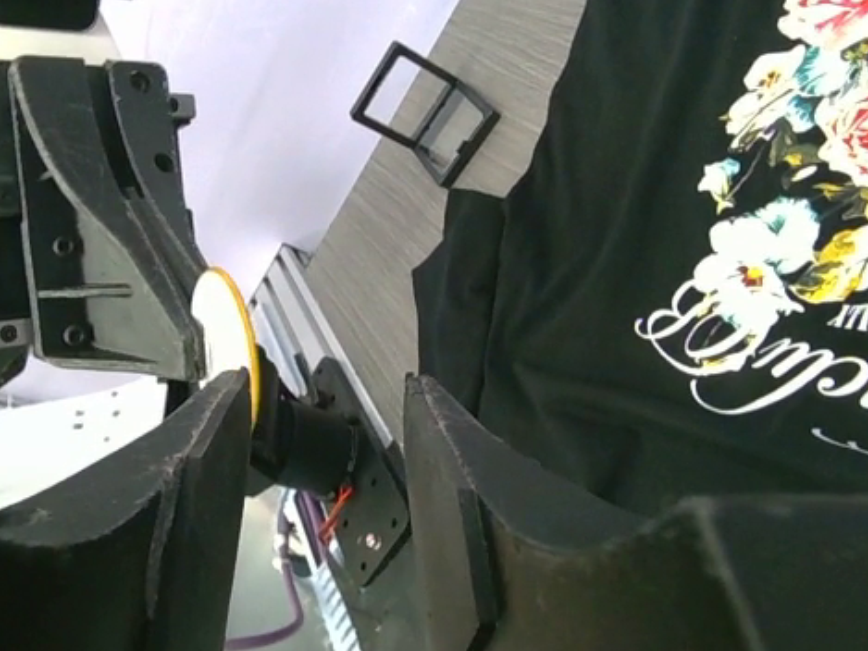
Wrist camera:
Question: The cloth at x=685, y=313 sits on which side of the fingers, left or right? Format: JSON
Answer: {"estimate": "right"}

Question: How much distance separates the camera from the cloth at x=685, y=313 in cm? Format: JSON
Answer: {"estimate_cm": 34.9}

